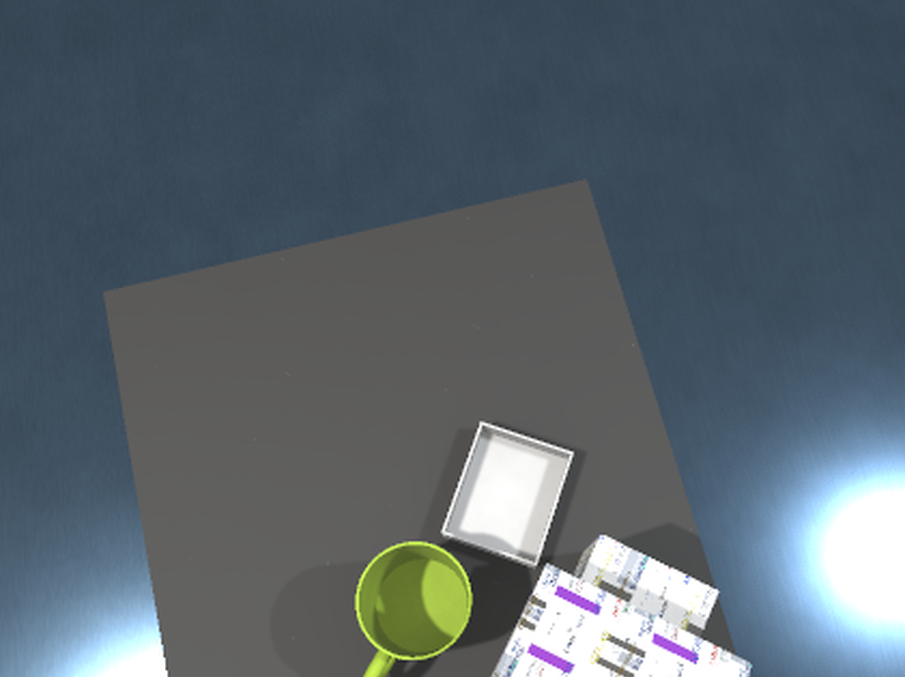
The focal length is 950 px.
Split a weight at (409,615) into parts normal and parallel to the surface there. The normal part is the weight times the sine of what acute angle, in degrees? 90
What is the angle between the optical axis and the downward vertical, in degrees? 18
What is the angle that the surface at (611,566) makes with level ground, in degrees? 0
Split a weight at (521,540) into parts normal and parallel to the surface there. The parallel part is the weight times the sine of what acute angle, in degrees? 0
